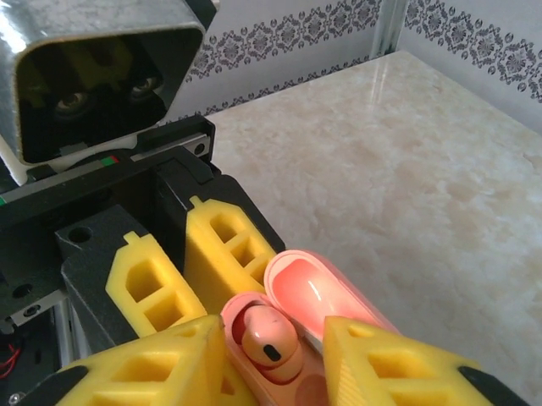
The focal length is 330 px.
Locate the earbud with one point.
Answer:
[269, 339]

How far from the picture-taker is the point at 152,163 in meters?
0.12

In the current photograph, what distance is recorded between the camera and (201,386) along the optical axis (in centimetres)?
7.2

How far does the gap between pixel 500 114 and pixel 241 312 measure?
0.65m

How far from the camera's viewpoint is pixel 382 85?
0.64 m

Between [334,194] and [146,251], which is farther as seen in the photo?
[334,194]

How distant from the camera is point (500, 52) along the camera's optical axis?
0.56m

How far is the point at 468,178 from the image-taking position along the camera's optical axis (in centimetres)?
48.4

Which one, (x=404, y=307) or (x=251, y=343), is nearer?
(x=251, y=343)

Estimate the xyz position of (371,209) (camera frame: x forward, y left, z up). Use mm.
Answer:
(460, -138, -4)

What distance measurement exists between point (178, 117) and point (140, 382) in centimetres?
65.5

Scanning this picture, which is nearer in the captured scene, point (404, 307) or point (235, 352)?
point (235, 352)

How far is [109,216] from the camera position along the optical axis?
10.3cm

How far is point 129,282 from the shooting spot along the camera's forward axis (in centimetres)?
9.4

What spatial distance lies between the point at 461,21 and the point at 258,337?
71.3cm

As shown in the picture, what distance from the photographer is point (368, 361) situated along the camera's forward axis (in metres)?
0.07

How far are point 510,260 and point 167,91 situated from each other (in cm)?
45.7

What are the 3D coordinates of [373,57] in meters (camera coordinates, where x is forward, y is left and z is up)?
(0.774, -0.240, 0.350)
